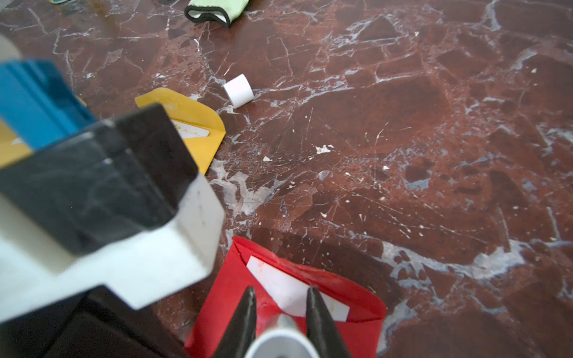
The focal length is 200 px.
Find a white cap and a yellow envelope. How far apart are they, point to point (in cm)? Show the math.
White cap: at (237, 87), depth ≈ 19.3 cm
Yellow envelope: at (183, 109), depth ≈ 19.5 cm
Gap across the image ≈ 5.6 cm
Depth gap = 19.5 − 19.3 = 0.2 cm
Total distance = √(gap across the image² + depth gap²) = √(5.6² + 0.2²) = 5.6 cm
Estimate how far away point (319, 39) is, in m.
0.234
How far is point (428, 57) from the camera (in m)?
0.200
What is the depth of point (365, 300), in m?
0.127
